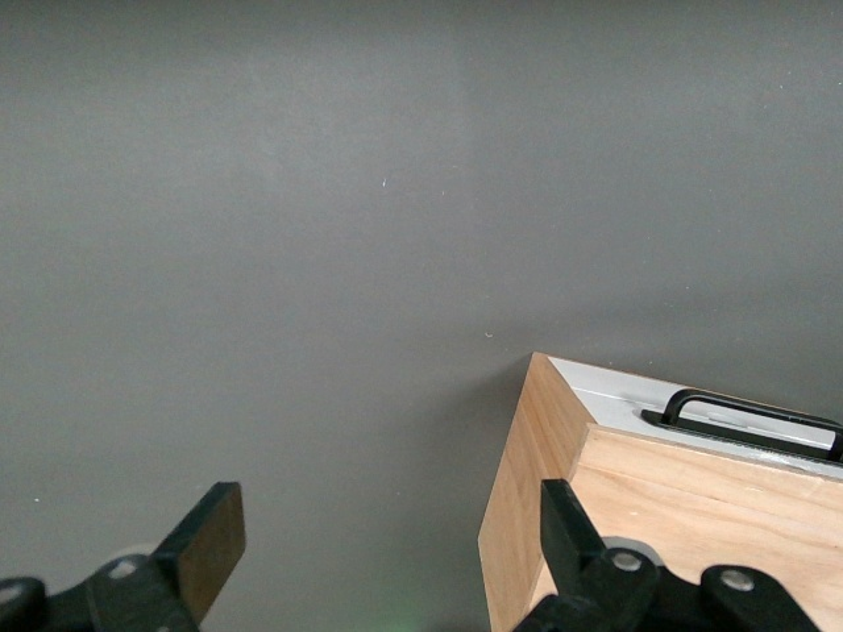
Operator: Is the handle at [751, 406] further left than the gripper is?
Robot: No
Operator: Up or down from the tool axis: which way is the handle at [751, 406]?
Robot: Down
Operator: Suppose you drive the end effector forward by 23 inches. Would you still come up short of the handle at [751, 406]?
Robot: No
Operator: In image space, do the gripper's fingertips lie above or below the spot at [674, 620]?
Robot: Above
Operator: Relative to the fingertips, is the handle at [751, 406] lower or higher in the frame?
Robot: Higher
